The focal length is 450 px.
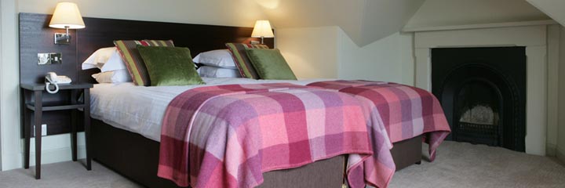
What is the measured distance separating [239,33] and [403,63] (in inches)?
69.7

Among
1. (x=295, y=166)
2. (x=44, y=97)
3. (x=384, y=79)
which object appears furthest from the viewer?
(x=384, y=79)

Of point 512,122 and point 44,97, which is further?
point 512,122

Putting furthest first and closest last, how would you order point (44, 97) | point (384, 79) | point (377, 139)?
point (384, 79), point (44, 97), point (377, 139)

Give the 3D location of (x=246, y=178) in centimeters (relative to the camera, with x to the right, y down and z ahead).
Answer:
(-15, 36, 192)

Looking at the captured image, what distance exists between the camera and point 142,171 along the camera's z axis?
267 cm

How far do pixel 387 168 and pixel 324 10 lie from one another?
2286 millimetres

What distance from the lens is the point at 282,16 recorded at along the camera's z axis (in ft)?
16.0

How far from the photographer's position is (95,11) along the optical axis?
3.66 m

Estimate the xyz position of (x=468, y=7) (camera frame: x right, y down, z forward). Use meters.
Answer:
(1.76, -0.82, 4.29)

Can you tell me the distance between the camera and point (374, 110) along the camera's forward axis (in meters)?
2.70

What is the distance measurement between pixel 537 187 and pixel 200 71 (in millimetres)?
2828

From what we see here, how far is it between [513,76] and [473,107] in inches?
21.2

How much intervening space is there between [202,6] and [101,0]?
3.22 feet

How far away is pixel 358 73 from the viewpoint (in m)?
4.75

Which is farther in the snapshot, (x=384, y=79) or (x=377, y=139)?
(x=384, y=79)

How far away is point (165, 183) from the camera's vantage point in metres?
2.41

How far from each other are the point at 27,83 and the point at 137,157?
48.6 inches

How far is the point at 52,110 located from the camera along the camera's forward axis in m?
3.08

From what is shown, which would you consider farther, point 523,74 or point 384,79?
point 384,79

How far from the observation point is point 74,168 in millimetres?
3299

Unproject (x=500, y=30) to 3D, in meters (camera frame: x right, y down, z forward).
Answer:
(1.92, -0.56, 4.00)

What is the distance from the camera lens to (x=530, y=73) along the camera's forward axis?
12.7 ft
